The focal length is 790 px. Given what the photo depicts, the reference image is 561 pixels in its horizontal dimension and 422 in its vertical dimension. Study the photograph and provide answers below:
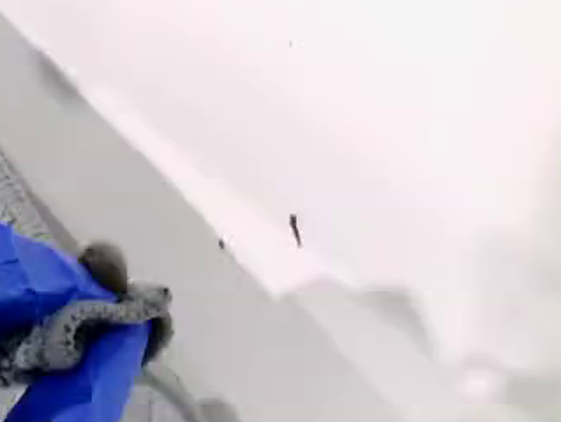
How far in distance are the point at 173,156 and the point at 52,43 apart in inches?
1.92

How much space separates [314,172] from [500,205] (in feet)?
0.14

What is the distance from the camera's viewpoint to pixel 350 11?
0.18m

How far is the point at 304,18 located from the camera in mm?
189

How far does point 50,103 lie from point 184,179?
48 millimetres

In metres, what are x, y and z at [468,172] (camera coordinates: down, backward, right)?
(-0.008, -0.182, 0.041)

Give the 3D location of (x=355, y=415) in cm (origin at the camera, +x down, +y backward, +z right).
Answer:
(5.4, -21.1, 2.0)

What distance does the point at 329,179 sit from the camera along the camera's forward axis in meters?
0.20

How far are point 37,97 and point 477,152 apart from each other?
0.12m

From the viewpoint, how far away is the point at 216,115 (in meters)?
0.20

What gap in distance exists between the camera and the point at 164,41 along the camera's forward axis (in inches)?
8.09

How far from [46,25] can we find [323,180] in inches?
3.57

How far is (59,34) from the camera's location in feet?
0.72

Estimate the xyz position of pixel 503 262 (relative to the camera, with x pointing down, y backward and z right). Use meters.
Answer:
(0.012, -0.184, 0.049)

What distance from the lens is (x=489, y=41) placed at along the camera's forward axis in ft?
0.57

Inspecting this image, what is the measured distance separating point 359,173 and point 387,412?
63mm

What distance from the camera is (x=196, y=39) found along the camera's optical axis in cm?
20.2

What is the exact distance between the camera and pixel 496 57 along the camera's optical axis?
0.17 meters
